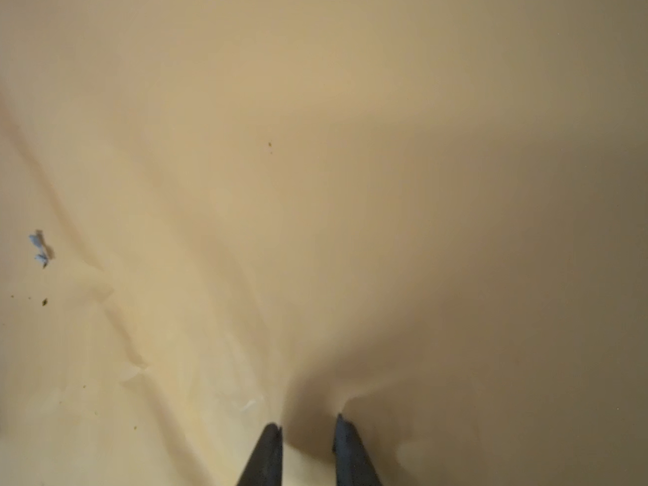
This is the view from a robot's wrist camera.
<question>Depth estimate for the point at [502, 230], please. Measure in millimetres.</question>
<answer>Depth: 83 mm.</answer>
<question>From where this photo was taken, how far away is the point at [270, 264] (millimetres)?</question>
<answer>The camera is 102 mm from the point at [270, 264].</answer>
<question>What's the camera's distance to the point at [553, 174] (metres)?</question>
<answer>The point at [553, 174] sits about 0.079 m away.</answer>
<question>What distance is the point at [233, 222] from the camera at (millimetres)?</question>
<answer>Its depth is about 106 mm.</answer>
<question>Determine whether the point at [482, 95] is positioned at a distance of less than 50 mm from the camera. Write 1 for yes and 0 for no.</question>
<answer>0</answer>
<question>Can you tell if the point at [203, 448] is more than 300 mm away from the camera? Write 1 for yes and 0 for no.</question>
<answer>0</answer>
